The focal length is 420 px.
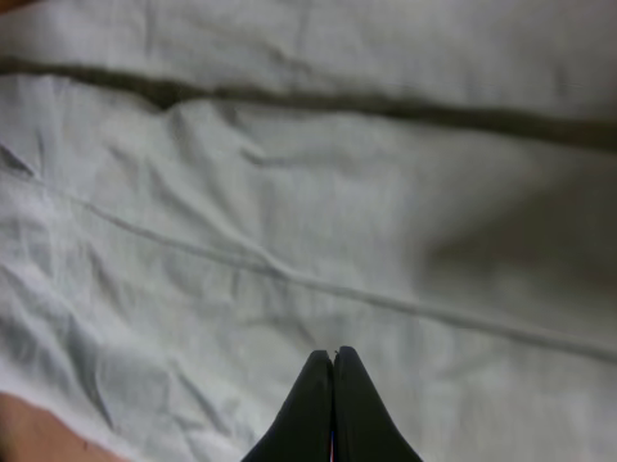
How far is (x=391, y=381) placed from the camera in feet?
0.54

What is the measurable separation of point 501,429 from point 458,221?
0.08 meters

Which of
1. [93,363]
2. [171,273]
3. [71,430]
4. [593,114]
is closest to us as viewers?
[593,114]

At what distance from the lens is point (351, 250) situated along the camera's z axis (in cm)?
16.3

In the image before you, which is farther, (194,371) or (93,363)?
(93,363)

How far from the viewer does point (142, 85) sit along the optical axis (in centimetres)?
20.7

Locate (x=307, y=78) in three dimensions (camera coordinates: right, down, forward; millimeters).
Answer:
(0, -58, 159)

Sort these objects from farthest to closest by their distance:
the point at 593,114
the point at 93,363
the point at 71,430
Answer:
the point at 71,430, the point at 93,363, the point at 593,114

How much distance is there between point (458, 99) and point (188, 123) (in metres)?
0.12

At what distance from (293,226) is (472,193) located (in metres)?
0.07

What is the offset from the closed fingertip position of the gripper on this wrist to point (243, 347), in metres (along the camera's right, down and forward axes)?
(-0.037, 0.022, 0.110)

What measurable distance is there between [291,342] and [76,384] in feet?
0.64

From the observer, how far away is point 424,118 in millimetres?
139

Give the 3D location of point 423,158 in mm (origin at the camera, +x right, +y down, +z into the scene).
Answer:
(40, -25, 142)

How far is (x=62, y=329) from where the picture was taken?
0.29m

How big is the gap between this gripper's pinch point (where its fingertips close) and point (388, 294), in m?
0.07

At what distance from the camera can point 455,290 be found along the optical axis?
14.4 centimetres

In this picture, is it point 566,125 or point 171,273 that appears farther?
point 171,273

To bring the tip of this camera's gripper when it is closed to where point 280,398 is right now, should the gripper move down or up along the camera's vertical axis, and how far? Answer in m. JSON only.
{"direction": "down", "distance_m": 0.045}

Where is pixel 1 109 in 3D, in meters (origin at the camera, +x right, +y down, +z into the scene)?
(-0.197, -0.078, 0.278)

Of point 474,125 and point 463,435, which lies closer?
point 474,125

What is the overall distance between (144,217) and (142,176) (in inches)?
0.85

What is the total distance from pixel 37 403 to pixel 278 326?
10.10 inches

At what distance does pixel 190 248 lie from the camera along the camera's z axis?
0.21 m

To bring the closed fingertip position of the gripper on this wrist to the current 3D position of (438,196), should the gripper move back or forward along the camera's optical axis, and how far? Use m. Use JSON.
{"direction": "forward", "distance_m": 0.047}

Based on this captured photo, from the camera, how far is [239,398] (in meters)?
0.21

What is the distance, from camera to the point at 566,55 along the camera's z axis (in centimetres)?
11.4
